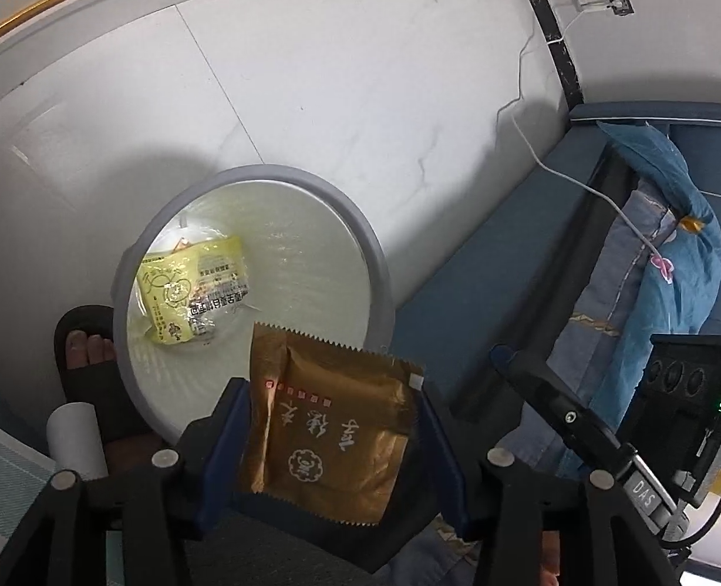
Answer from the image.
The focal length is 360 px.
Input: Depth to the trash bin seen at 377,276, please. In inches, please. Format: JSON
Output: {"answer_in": 11.5}
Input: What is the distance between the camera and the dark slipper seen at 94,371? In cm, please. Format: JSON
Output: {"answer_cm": 26.9}
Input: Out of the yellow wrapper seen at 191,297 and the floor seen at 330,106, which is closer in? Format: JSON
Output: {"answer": "yellow wrapper"}
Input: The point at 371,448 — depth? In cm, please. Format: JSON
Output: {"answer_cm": 10.8}
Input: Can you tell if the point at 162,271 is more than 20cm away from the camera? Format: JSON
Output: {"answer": true}
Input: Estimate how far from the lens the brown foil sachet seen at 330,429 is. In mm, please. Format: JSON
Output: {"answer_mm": 108}
